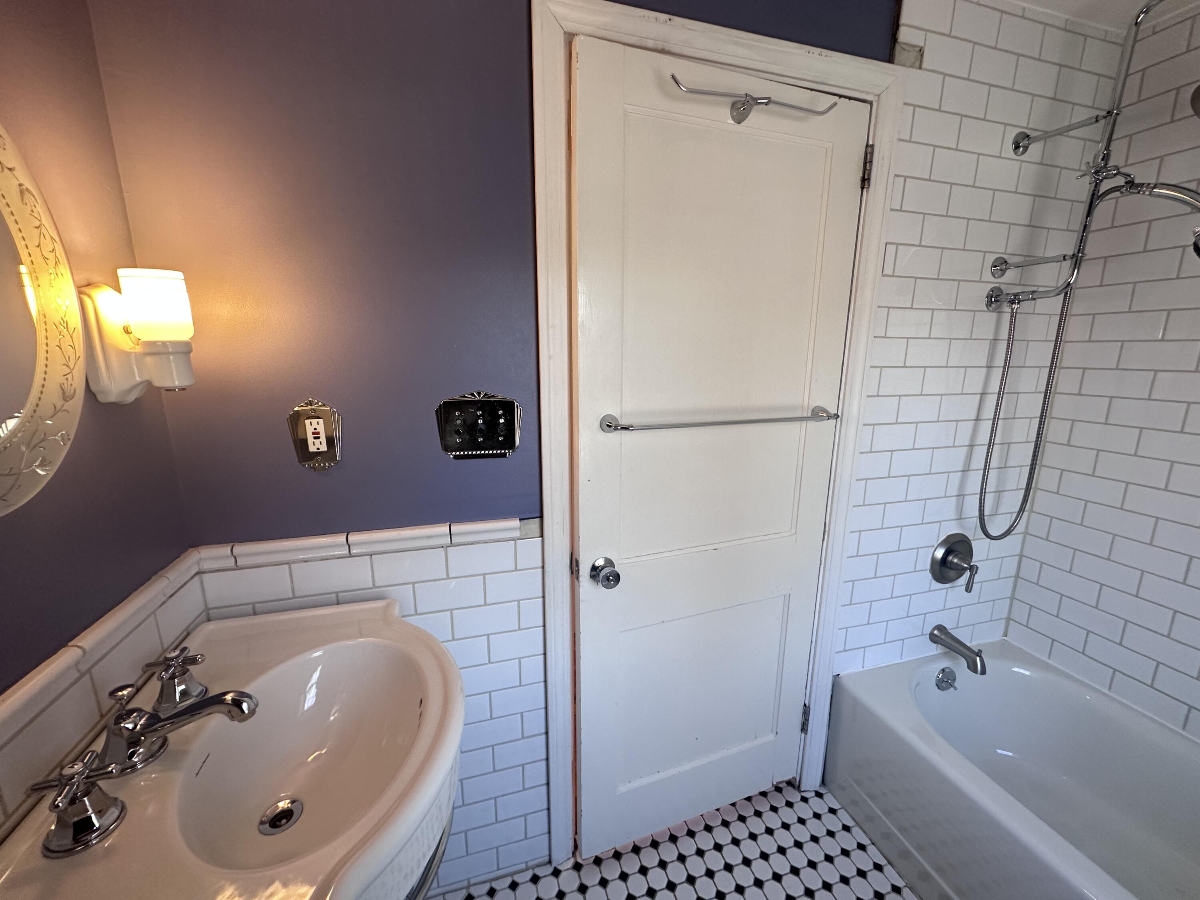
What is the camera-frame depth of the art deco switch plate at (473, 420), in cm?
106.9
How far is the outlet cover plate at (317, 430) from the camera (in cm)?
97.8
